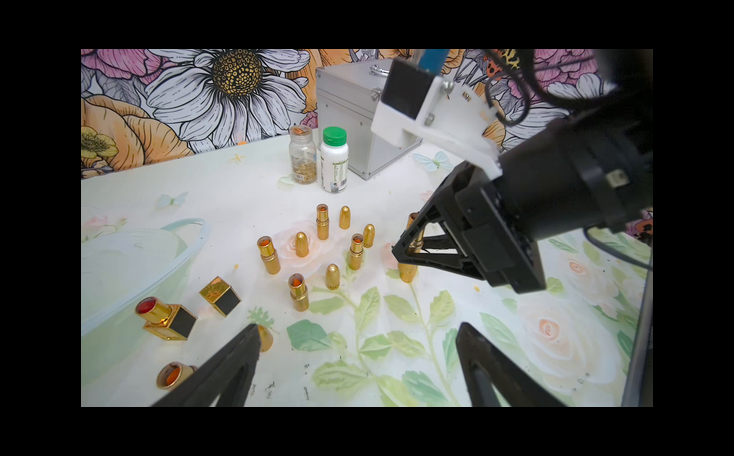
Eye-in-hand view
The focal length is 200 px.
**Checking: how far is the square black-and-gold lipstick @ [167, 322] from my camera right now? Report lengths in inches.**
The distance between the lens and the square black-and-gold lipstick @ [167, 322] is 7.8 in.

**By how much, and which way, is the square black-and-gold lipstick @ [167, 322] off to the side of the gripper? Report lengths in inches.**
Measured left/right from the fingertips, the square black-and-gold lipstick @ [167, 322] sits 7.5 in left.

